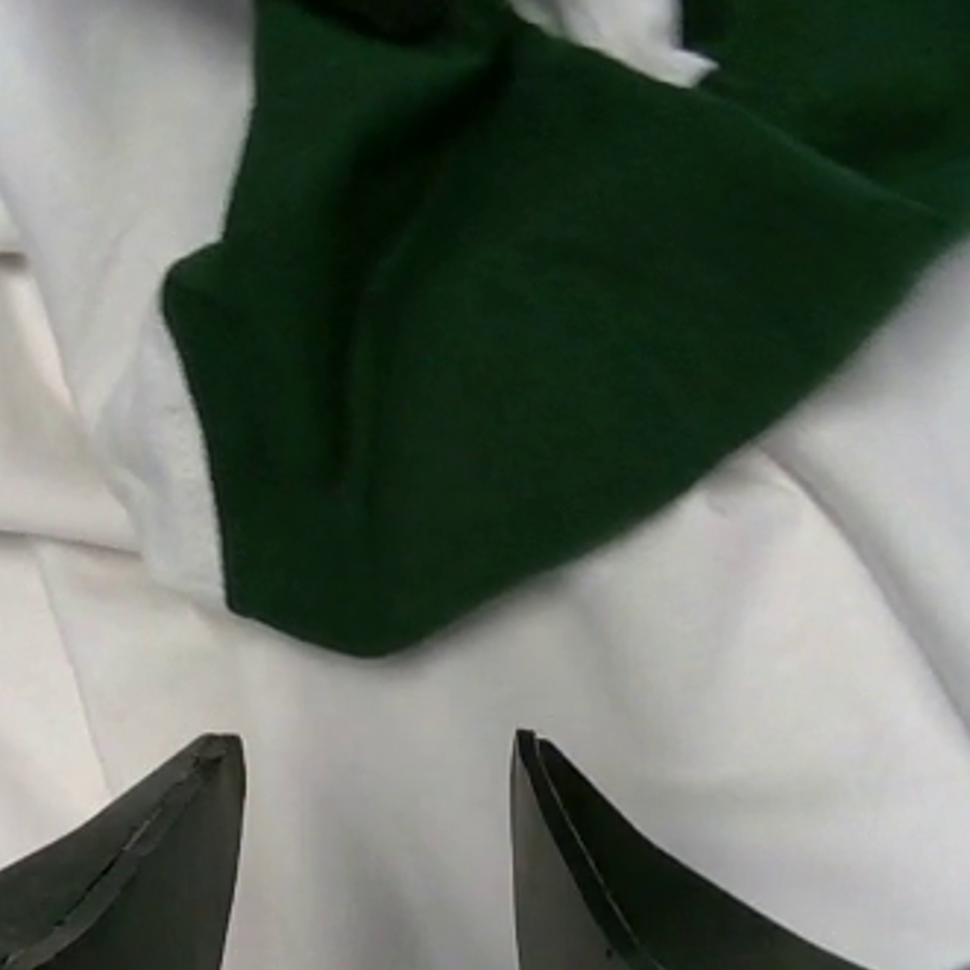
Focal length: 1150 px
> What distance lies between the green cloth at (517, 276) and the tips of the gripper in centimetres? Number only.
9.0
